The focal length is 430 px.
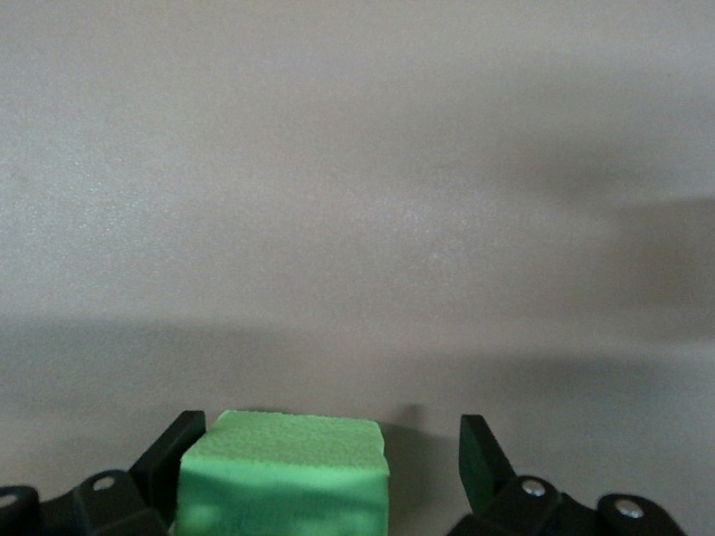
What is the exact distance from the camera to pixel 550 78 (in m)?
0.189

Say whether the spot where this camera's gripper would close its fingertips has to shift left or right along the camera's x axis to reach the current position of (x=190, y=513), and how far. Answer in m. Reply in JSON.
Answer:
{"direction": "left", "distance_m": 0.036}

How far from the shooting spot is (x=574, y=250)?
18.7 cm

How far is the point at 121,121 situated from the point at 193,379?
107mm

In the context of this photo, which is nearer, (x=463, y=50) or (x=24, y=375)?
(x=24, y=375)

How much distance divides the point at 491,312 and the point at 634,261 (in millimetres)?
69

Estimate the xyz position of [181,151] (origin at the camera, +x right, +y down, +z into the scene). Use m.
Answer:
(-0.072, -0.049, 0.174)

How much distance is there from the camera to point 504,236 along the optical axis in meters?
0.184

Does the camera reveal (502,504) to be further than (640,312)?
No

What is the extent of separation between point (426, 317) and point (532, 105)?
0.340 feet

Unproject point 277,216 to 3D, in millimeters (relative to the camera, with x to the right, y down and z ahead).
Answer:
(-34, -23, 176)

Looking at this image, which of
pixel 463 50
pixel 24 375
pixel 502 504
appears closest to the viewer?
pixel 502 504

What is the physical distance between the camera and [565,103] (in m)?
0.189

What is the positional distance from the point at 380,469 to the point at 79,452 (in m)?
0.123

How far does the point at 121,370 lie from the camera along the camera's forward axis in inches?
6.63

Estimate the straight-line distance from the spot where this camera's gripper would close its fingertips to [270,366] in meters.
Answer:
0.037

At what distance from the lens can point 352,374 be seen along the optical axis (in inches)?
6.94

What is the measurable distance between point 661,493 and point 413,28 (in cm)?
22.7

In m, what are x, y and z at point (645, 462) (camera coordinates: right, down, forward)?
(0.123, 0.082, 0.186)

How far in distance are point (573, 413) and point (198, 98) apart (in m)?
0.205

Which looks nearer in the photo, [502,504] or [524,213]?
[502,504]

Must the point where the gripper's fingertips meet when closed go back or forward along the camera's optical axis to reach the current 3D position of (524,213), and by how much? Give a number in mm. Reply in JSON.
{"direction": "forward", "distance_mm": 21}

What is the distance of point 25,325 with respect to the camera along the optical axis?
0.166 metres

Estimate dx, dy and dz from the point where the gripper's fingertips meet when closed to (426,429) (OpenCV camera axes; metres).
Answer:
(0.037, 0.002, 0.014)

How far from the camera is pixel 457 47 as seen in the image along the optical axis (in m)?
0.186

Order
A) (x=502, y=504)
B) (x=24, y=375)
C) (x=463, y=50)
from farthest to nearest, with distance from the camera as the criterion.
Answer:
(x=463, y=50)
(x=24, y=375)
(x=502, y=504)

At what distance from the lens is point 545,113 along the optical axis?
0.188m
